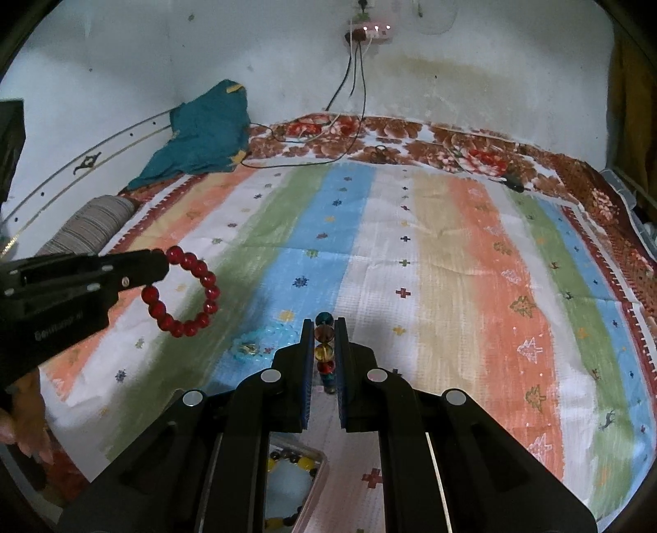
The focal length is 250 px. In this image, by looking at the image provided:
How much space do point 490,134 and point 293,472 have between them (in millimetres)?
1109

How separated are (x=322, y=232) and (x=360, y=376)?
37.2cm

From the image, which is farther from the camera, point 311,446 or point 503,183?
point 503,183

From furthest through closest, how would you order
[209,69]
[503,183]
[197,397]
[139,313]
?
[209,69], [503,183], [139,313], [197,397]

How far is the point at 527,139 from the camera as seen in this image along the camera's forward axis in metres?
0.677

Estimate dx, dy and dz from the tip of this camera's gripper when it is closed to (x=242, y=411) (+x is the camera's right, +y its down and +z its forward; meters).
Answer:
(-0.025, 0.004, -0.069)

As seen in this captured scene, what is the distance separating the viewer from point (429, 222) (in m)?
0.443

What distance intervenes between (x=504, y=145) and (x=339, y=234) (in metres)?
0.802

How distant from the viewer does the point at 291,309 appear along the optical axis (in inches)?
12.72

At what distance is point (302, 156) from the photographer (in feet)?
2.454

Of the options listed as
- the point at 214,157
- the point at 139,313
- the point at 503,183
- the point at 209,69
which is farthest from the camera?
the point at 209,69

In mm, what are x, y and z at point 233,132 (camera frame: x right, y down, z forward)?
(-361, -516, 811)

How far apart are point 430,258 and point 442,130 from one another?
0.654 metres

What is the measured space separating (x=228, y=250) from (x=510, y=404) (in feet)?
1.546

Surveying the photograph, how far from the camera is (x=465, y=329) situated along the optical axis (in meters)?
0.275

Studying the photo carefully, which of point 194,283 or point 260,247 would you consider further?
point 260,247

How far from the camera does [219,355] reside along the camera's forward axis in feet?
0.883

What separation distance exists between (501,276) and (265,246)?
1.291ft

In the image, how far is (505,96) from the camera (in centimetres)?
60.8

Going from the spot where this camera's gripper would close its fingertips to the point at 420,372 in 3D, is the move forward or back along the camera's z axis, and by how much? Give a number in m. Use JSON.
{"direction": "forward", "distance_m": 0.113}

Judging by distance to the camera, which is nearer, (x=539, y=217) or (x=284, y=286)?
(x=284, y=286)

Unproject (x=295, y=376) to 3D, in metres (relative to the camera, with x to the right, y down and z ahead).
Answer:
(-0.011, 0.037, 0.080)

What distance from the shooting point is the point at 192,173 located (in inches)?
29.13

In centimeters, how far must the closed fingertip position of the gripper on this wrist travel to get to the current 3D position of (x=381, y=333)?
17.1

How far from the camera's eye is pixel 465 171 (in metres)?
0.631

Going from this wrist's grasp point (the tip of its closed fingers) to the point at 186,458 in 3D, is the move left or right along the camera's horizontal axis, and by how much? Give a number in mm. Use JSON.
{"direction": "left", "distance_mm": 37}

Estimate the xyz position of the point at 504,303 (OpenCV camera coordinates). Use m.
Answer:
(0.253, 0.051, 0.295)
